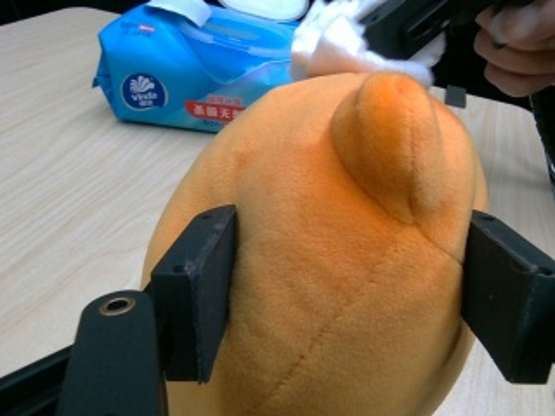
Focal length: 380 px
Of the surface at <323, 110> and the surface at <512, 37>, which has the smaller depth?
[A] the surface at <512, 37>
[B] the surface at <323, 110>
[B] the surface at <323, 110>

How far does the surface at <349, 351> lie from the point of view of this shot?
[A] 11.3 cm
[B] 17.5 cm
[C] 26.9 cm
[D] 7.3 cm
[D] 7.3 cm

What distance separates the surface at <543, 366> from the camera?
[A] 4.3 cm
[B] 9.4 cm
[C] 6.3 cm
[C] 6.3 cm

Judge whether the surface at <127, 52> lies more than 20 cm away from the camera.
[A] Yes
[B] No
[A] Yes

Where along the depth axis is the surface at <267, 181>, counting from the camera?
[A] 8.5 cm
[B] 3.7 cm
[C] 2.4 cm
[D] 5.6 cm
[A] 8.5 cm

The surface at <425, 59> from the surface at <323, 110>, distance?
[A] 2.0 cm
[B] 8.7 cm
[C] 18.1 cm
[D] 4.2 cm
[B] 8.7 cm

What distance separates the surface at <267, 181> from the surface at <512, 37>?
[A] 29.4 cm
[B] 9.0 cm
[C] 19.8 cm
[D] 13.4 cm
[D] 13.4 cm

